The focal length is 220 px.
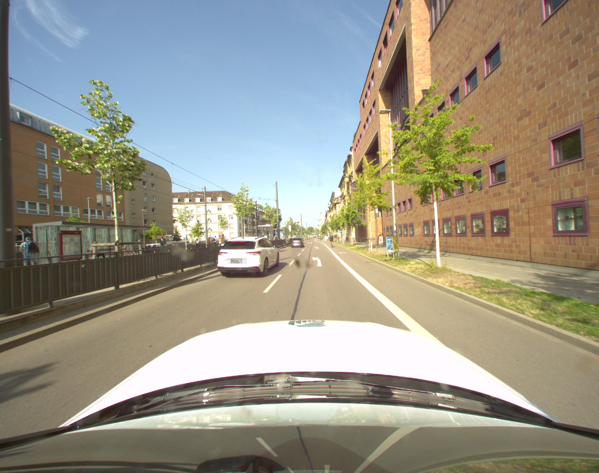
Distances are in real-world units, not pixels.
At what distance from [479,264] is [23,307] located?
12875 millimetres

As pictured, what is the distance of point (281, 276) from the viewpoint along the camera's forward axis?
8868mm

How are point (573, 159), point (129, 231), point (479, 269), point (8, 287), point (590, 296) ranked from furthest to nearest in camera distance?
1. point (129, 231)
2. point (479, 269)
3. point (573, 159)
4. point (590, 296)
5. point (8, 287)

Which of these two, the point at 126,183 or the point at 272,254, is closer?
the point at 126,183

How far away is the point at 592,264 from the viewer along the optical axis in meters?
5.88

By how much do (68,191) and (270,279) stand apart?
142 ft

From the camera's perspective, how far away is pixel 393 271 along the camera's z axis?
9456mm

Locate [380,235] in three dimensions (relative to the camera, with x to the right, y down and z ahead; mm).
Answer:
(9215, 55, 27093)

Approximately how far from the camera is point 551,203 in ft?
22.5

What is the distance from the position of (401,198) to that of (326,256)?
8263 millimetres

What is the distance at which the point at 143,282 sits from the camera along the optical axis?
6.61 meters

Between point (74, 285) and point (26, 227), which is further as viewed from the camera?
point (26, 227)

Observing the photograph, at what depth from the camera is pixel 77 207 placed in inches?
1380

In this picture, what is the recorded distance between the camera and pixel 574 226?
666 centimetres

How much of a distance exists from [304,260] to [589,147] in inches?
485

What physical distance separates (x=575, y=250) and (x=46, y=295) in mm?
12601

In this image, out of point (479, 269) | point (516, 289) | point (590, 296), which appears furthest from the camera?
point (479, 269)

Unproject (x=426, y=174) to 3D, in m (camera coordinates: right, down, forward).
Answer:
(4.20, -2.06, 7.65)

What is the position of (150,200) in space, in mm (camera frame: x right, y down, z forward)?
(-33793, -7616, 49555)

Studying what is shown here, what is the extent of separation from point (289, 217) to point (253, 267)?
43.6 meters

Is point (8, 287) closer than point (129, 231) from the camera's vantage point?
Yes

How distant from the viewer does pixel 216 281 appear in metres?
7.98

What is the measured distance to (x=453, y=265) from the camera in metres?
9.15
